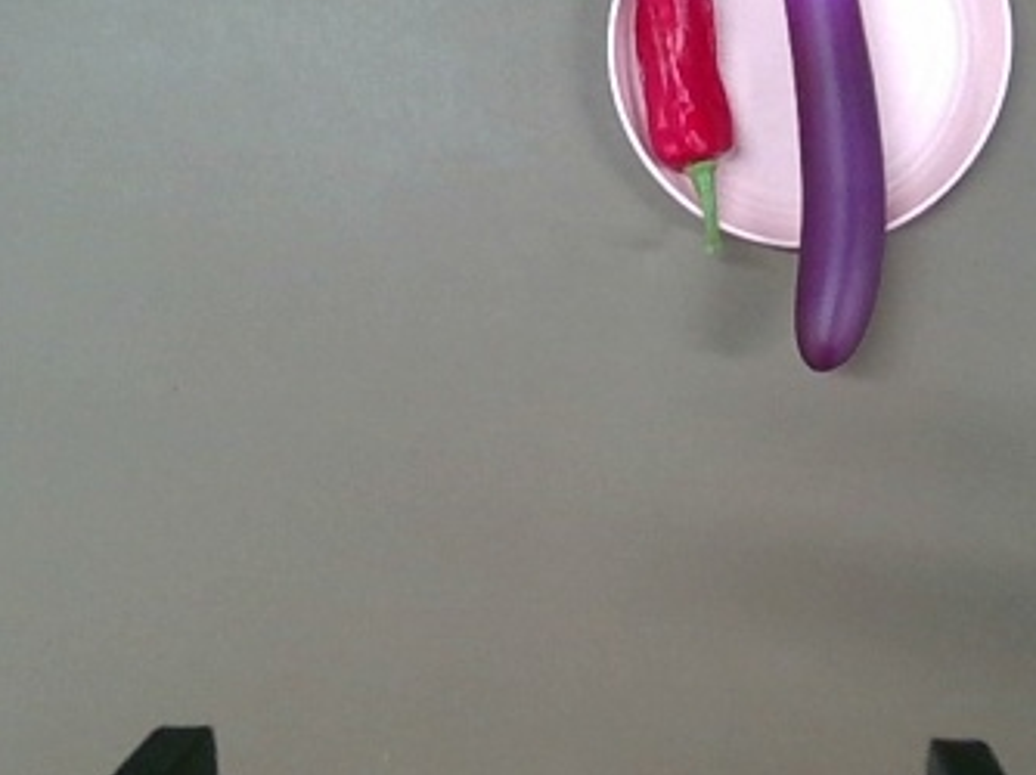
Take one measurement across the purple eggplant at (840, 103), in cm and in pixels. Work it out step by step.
True size ≈ 3.6 cm
Opposite edges: (800, 106), (877, 102)
Size in pixels = sqrt((877 - 800)^2 + (106 - 102)^2) = 77 px
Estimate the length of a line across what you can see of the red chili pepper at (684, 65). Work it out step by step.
True size ≈ 3.7 cm
Opposite edges: (642, 72), (719, 61)
Size in pixels = sqrt((719 - 642)^2 + (72 - 61)^2) = 78 px
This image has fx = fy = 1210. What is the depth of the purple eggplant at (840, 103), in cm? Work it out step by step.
Depth = focal length * true size / size in pixels = 1210 * 3.6 / 77 = 56.6 cm
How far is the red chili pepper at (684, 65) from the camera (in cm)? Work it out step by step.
Depth = focal length * true size / size in pixels = 1210 * 3.7 / 78 = 57.4 cm
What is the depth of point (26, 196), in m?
0.641
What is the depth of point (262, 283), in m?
0.642
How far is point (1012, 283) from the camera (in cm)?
62.6
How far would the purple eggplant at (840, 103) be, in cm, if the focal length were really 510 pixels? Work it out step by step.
Depth = focal length * true size / size in pixels = 510 * 3.6 / 77 = 23.8 cm
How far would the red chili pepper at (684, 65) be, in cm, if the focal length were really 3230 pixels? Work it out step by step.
Depth = focal length * true size / size in pixels = 3230 * 3.7 / 78 = 153.2 cm
